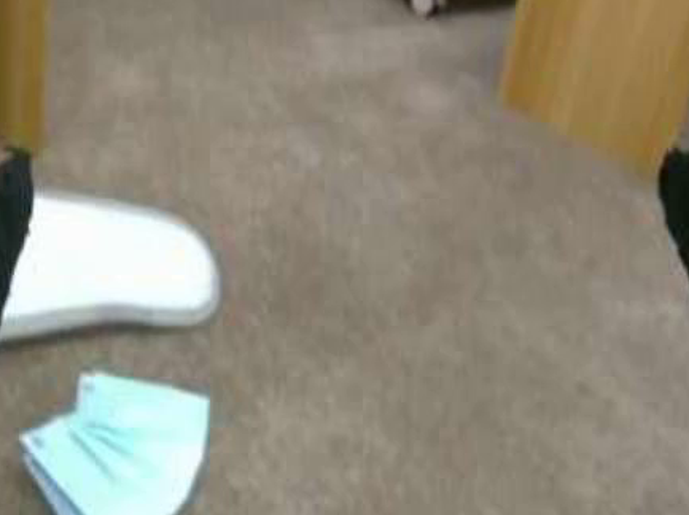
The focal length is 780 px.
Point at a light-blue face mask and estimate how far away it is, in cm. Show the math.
Position in the image: (123, 458)
Endpoints: (72, 407), (180, 512)
Apparent size = sqrt((180 - 72)^2 + (512 - 407)^2) = 151 px
Physical size ≈ 9.0 cm
Distance = focal length * physical size / apparent size = 780 * 9.0 / 151 = 46.5 cm
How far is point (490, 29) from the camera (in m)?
1.380
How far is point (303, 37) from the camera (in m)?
1.143
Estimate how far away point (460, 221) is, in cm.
83.0
